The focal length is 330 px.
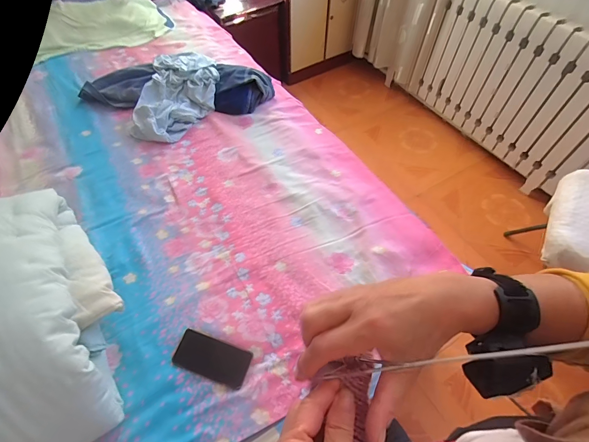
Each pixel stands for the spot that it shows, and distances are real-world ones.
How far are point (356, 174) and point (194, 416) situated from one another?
761mm

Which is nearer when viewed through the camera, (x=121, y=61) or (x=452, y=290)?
(x=452, y=290)

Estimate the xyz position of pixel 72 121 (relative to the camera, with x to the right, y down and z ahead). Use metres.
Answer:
(-0.818, -0.367, 1.205)

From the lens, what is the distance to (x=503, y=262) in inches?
55.65

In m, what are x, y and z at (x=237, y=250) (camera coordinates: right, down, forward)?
(-0.151, 0.077, 0.864)

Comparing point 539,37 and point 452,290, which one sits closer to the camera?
point 452,290

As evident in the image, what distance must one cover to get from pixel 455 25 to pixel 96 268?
1.851 metres

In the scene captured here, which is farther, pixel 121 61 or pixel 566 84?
pixel 121 61

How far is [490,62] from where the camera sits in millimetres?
1546

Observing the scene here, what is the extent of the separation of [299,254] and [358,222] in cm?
19.0

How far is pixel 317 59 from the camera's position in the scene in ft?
7.154

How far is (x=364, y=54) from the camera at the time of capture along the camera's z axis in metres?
2.139

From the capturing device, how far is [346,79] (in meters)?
2.140

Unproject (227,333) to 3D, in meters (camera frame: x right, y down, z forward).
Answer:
(-0.151, 0.253, 0.732)

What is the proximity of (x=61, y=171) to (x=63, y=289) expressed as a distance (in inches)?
24.19

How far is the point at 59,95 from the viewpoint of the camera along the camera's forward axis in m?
1.280

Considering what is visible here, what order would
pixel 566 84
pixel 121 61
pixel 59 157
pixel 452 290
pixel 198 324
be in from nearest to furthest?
pixel 452 290
pixel 198 324
pixel 59 157
pixel 566 84
pixel 121 61

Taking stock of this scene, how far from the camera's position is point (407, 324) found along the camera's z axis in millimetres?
243

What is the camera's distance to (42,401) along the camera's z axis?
0.519 m

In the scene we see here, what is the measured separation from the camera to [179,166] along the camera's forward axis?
1.064 metres

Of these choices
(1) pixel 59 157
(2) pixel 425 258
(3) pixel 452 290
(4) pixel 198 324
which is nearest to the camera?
(3) pixel 452 290

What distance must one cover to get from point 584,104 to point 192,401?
166.8 cm

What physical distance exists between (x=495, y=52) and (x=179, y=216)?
61.64 inches
